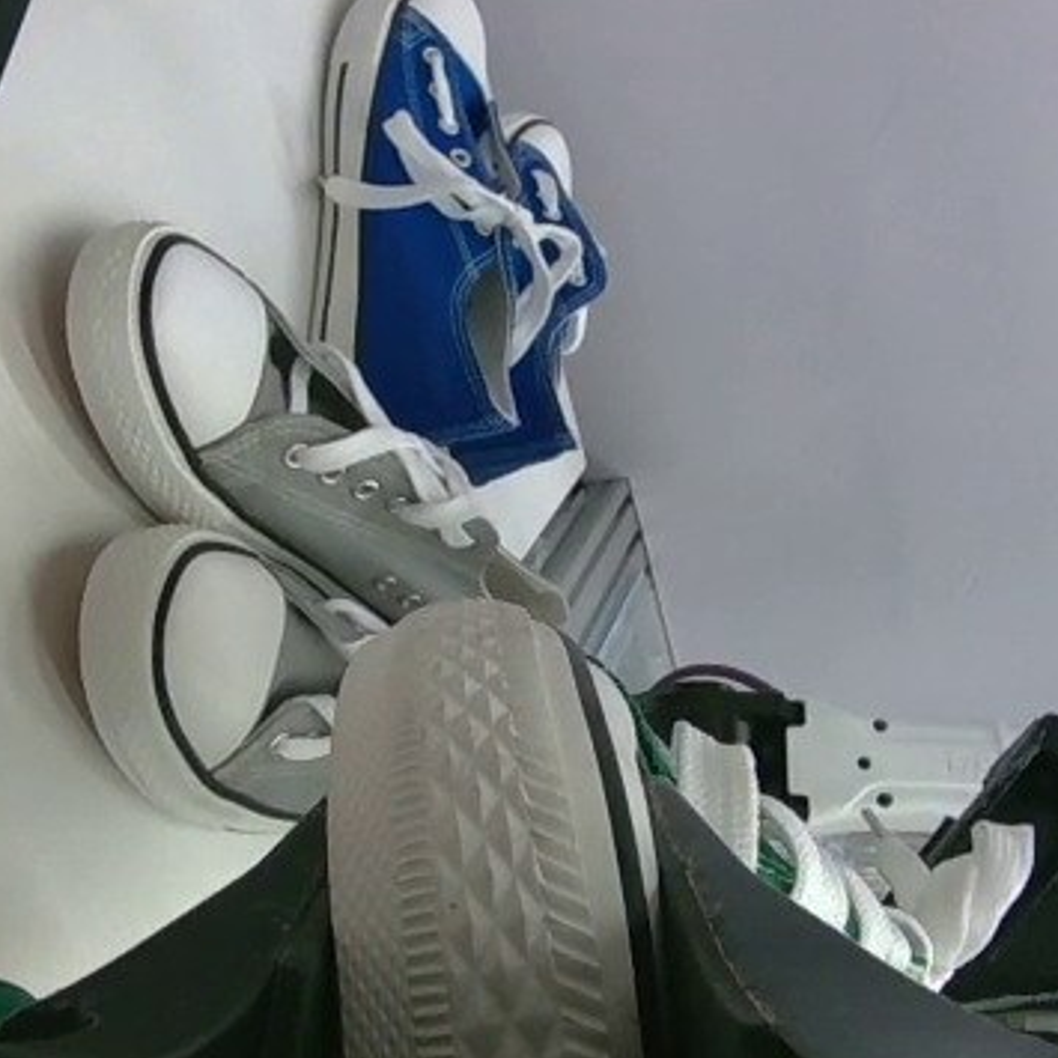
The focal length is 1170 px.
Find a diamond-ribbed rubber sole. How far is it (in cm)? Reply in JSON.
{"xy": [475, 859], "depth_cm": 10.2}
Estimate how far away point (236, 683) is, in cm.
35.9
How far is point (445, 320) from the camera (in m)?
0.476
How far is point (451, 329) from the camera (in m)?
0.475
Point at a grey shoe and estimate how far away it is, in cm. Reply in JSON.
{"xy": [242, 430], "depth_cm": 36.9}
